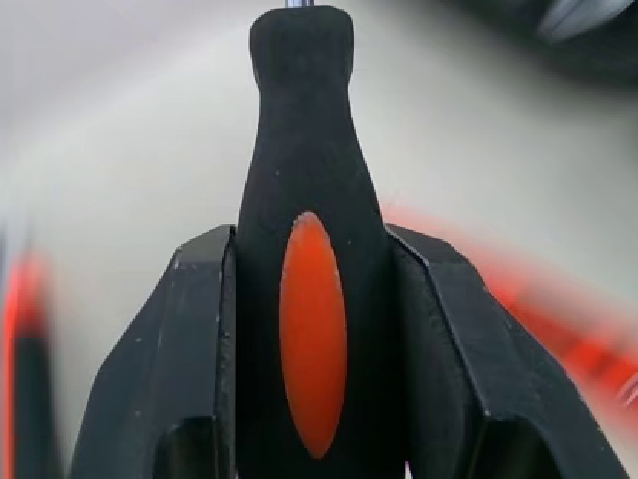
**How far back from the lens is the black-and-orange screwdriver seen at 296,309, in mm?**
Approximately 76 mm.

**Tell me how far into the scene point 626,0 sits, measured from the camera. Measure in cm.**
Approximately 19 cm.

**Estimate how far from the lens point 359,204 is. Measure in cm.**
Approximately 8 cm.

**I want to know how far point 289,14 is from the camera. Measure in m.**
Approximately 0.09 m.

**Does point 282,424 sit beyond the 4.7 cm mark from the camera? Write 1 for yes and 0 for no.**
1

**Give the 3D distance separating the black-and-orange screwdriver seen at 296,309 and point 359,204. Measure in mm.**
Approximately 17 mm.

